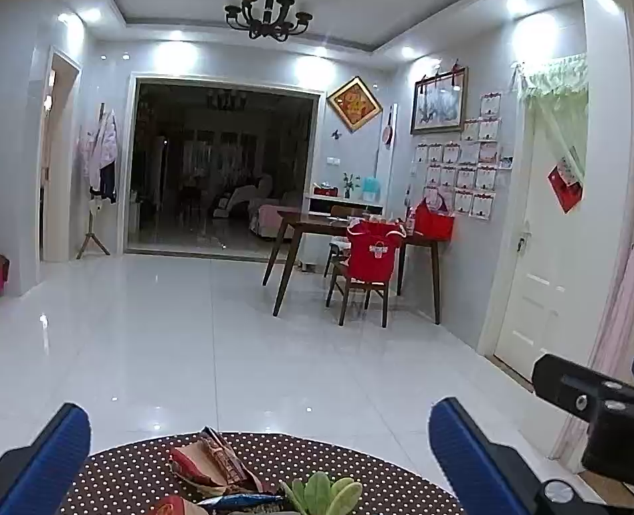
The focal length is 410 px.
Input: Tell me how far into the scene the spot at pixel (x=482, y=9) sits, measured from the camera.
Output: 2.63 m
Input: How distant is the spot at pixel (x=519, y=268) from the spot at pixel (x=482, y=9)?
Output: 2.00 m
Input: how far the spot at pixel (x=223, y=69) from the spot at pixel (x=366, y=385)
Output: 3.86 m
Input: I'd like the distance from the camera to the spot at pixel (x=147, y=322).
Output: 2.67 m
